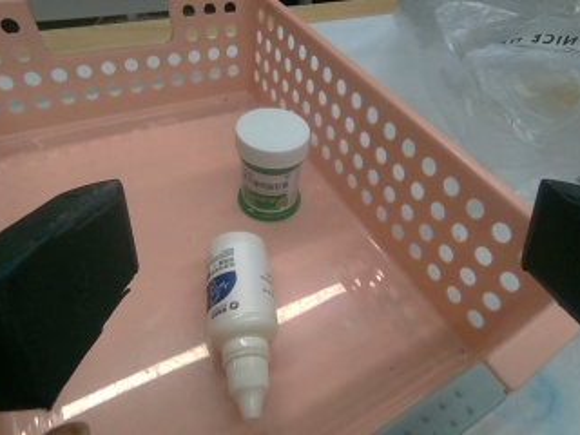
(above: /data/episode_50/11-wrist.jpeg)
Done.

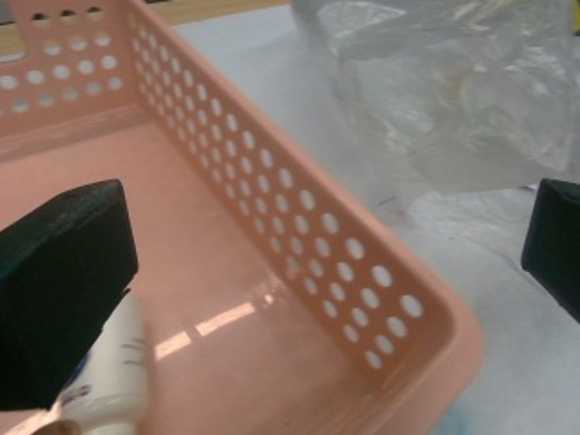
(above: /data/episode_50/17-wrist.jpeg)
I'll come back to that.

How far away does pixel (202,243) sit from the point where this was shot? Approximately 226 mm.
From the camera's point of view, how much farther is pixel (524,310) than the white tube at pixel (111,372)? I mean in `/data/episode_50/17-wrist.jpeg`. 69 mm farther.
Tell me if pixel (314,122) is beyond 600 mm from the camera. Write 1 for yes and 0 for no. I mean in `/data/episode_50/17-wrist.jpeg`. 0
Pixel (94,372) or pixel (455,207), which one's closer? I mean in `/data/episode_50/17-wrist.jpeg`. Pixel (94,372) is in front.
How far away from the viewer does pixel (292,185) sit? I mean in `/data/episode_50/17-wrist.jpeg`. 169 mm or so.
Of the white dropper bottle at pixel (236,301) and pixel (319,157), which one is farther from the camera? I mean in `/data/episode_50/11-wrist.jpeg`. I'd go with pixel (319,157).
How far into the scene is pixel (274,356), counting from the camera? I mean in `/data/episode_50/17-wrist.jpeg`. Pixel (274,356) sits about 189 mm away.
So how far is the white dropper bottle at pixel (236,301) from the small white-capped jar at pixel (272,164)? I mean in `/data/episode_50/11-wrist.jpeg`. 74 mm
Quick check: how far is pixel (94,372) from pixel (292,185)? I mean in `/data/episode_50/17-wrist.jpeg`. About 104 mm.
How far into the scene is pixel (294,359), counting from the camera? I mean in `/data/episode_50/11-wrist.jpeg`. Pixel (294,359) sits about 184 mm away.
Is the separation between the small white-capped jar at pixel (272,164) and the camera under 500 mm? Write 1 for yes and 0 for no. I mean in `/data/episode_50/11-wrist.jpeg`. 1
